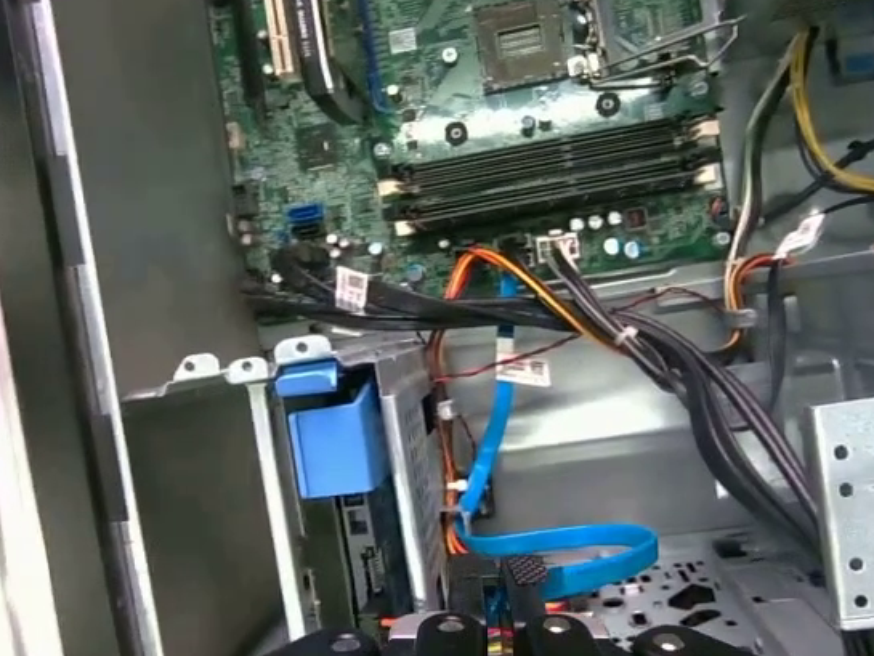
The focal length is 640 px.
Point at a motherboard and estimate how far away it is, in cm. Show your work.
Pixel: (432, 100)
Endpoints: (226, 120), (717, 120)
Size in the image = 717 - 226 = 491 px
Real size ≈ 24.4 cm
Distance = focal length · real size / size in the image = 640 · 24.4 / 491 = 31.8 cm
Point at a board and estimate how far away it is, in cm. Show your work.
Pixel: (428, 4)
Endpoints: (228, 139), (714, 86)
Size in the image = √((714 - 228)² + (139 - 86)²) = 489 px
Real size ≈ 24.4 cm
Distance = focal length · real size / size in the image = 640 · 24.4 / 489 = 31.9 cm
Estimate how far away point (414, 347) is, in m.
0.261
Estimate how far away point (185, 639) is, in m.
0.226
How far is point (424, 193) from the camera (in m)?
0.315
